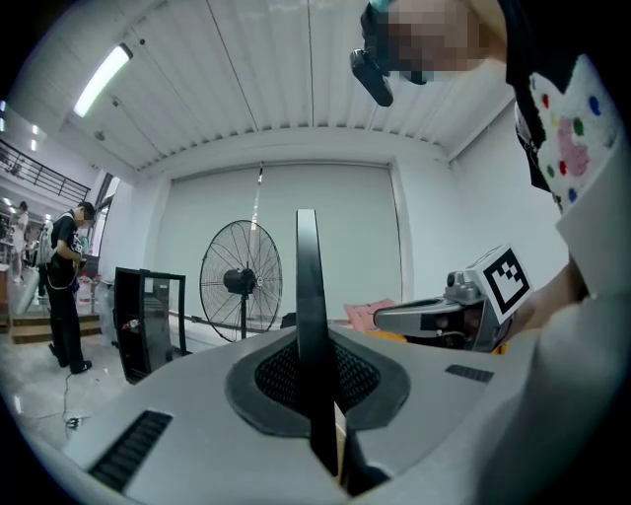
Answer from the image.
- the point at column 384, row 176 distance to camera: 175.7 centimetres.
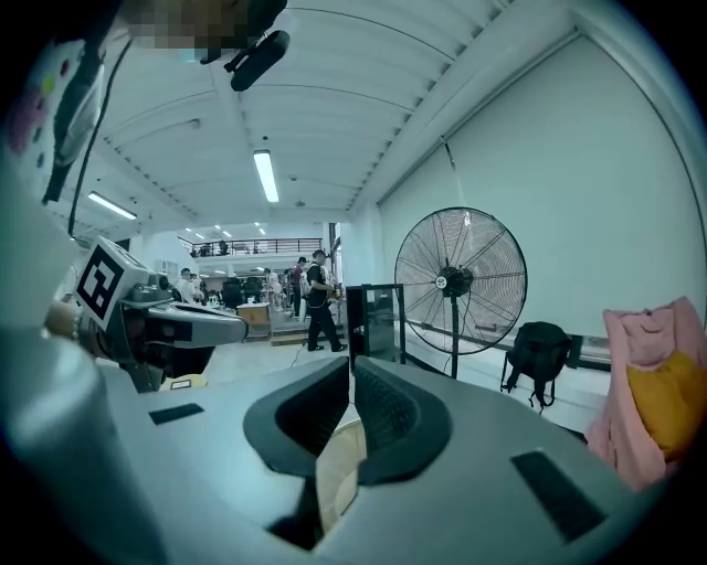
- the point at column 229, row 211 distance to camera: 304.5 centimetres.
